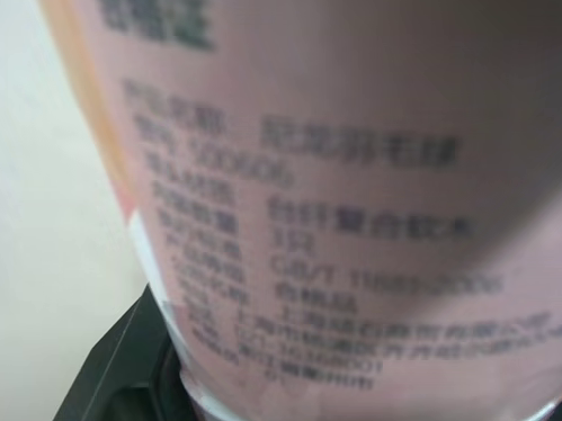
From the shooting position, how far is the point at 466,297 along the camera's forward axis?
0.047 metres

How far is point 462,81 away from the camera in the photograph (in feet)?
0.123

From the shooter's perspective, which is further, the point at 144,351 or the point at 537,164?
the point at 144,351

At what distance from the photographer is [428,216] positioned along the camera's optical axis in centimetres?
4.3

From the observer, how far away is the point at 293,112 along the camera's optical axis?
41 millimetres

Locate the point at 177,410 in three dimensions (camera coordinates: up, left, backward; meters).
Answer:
(-0.028, 0.015, -0.062)

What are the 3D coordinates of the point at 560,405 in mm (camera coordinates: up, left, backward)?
(-27, -39, -58)

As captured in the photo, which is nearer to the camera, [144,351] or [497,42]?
[497,42]

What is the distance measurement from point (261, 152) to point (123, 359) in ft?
0.122

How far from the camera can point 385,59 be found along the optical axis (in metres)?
0.038

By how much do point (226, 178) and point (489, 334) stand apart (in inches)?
1.40

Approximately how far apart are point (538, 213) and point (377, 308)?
0.020m

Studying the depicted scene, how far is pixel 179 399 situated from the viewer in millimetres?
62

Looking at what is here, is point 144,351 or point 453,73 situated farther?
point 144,351

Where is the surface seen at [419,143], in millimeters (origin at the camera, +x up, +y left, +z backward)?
(6, -13, -40)

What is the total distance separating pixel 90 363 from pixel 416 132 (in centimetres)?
5.2

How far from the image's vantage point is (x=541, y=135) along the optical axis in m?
0.039

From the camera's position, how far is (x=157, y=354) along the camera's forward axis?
0.200ft

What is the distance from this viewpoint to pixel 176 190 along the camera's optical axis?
5.0 centimetres
